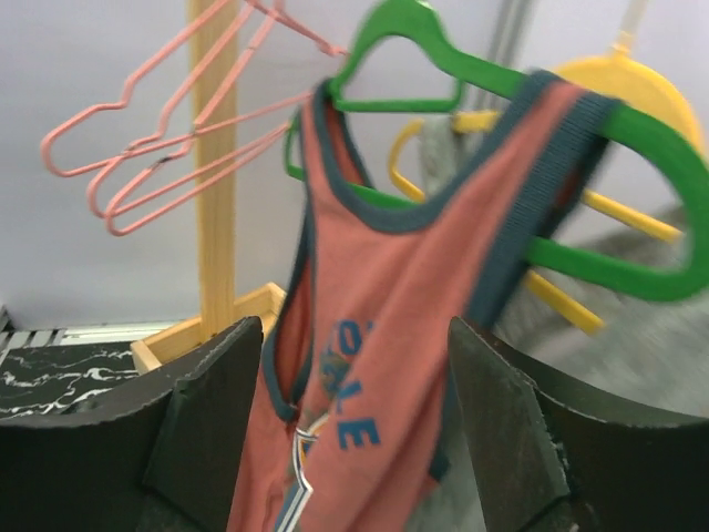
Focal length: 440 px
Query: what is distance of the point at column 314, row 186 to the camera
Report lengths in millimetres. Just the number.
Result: 378
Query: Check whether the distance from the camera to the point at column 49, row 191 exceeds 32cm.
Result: Yes.
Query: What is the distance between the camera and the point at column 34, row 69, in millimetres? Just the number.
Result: 500
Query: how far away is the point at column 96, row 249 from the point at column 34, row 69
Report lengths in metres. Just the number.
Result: 0.256
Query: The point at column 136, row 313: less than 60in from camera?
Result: Yes.
